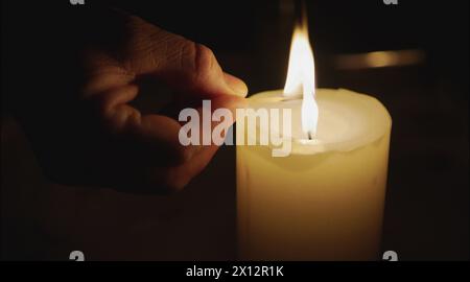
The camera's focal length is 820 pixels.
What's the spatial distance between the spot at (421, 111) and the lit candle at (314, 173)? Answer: 17.9 cm
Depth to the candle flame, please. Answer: 37.3 cm
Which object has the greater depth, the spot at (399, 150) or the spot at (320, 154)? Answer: The spot at (399, 150)
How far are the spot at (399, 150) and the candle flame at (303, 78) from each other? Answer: 12.7 cm
